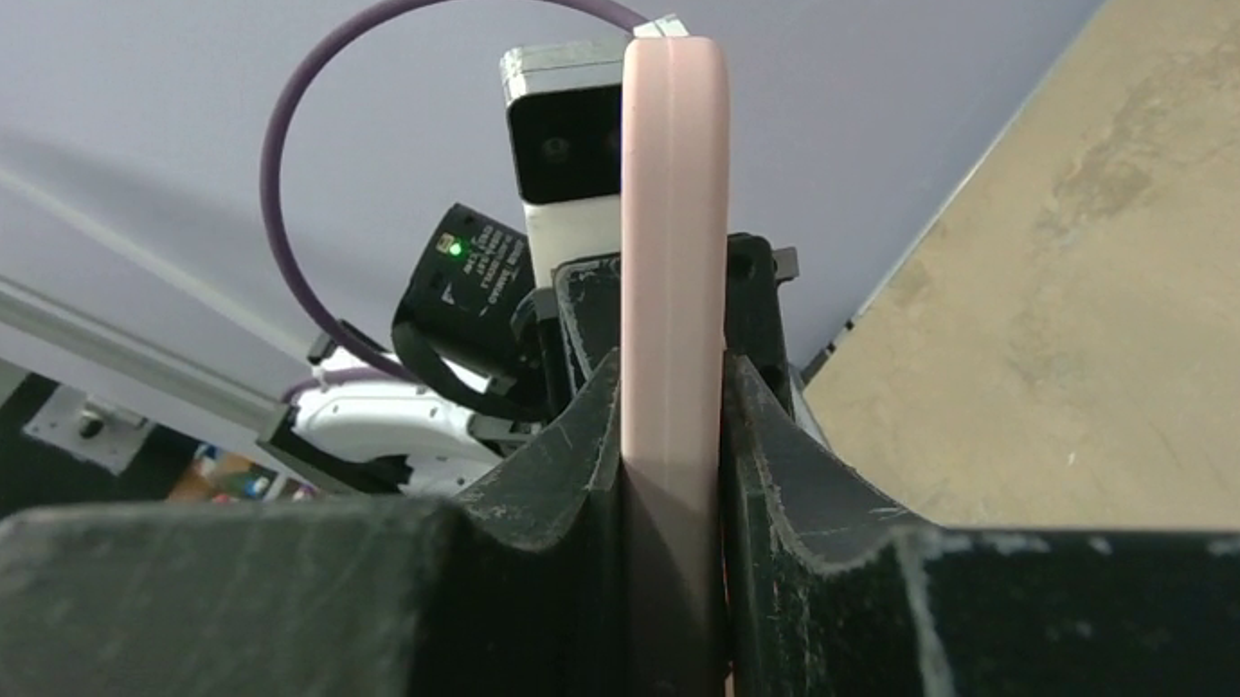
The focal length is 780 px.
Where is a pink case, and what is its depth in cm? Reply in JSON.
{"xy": [675, 119], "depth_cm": 9.1}
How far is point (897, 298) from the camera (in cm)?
71.3
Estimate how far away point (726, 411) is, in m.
0.110
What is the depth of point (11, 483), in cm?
95.1
